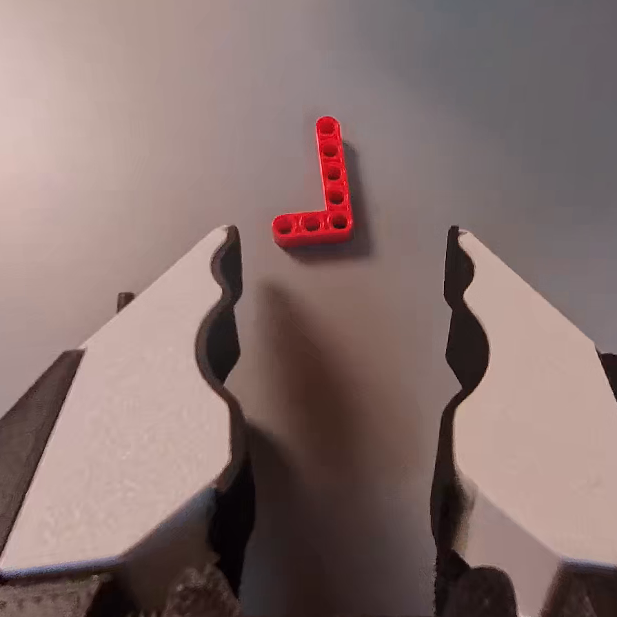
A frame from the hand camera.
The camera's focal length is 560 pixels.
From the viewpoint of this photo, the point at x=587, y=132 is 18 cm away.
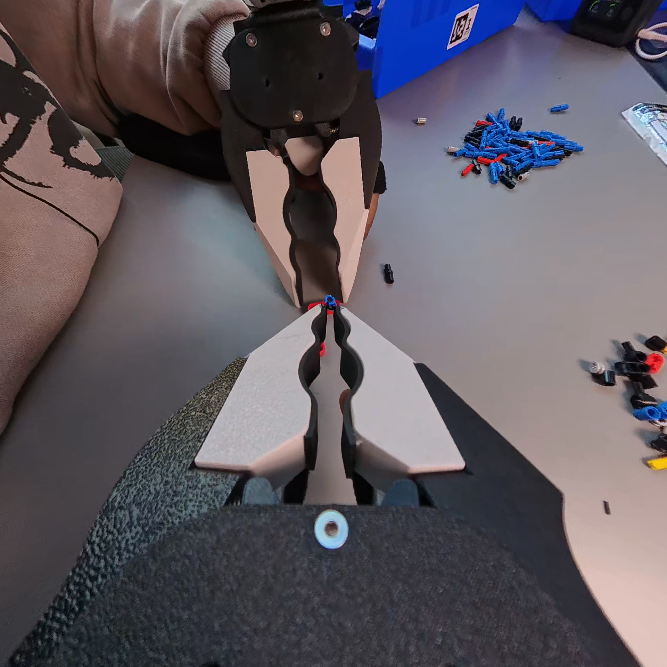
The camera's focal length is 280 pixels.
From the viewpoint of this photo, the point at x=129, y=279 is 23 cm away.
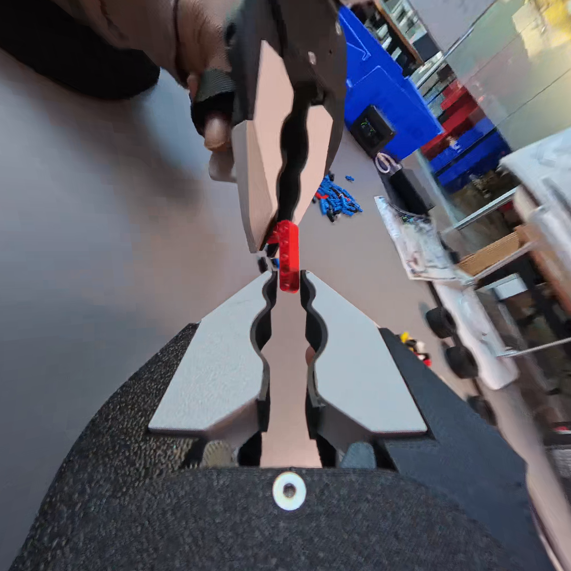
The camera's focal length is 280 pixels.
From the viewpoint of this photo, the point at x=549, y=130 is 347 cm away.
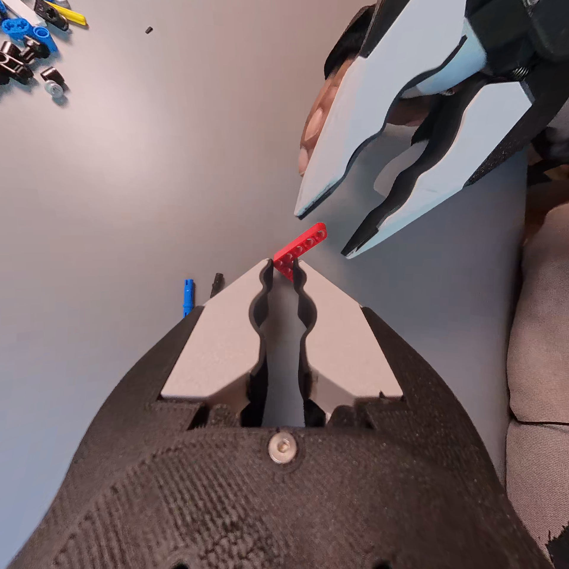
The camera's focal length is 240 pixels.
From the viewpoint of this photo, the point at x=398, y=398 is 6 cm away.
